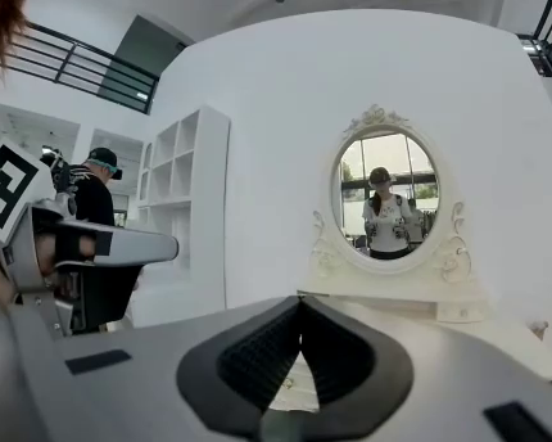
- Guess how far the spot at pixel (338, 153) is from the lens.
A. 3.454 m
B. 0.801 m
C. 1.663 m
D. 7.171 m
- B
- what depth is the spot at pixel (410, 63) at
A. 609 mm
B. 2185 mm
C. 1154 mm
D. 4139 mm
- A
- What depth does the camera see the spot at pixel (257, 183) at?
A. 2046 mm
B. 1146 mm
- B
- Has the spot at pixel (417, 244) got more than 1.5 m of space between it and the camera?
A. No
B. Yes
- A
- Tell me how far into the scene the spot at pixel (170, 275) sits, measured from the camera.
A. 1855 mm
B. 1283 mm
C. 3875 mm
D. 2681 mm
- B
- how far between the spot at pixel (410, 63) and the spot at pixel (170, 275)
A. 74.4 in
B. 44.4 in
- A
